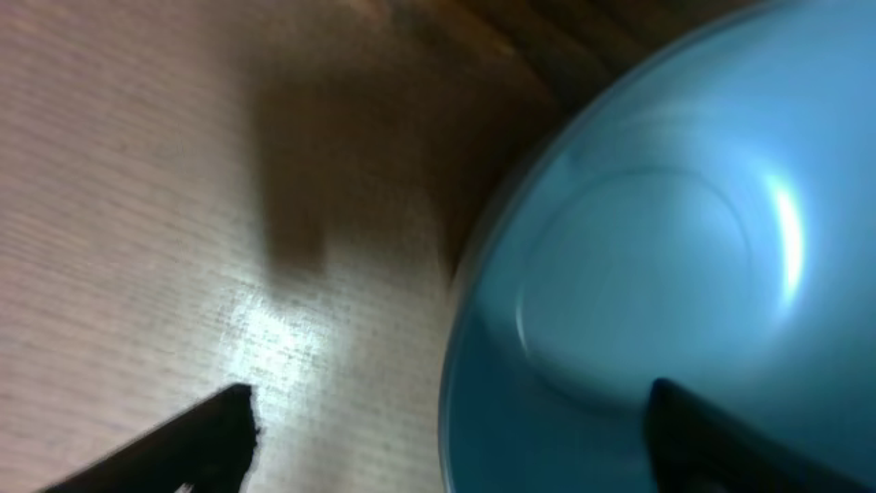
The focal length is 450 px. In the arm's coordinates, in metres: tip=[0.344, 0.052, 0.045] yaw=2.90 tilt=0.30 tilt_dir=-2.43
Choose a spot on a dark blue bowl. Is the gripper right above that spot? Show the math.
Dark blue bowl: pixel (685, 274)
Where the gripper would land: (407, 312)
Gap right in the image ≈ 0.100 m
Gap up in the image ≈ 0.010 m
Image right, in the arm's axes = (cos(yaw), sin(yaw)) = (cos(2.90), sin(2.90)) = (-0.971, 0.239)
Image up, in the arm's axes = (-sin(yaw), cos(yaw)) = (-0.239, -0.971)
Move = gap right * image right + gap up * image up = 0.100 * (-0.971, 0.239) + 0.010 * (-0.239, -0.971) = (-0.099, 0.014) m
Target = tip + move = (0.344, 0.052) + (-0.099, 0.014) = (0.245, 0.066) m
Length of the move = sqrt((-0.099)^2 + 0.014^2) = 0.100 m
Lined up (within 0.02 m)? 0.100 >= 0.02, so no
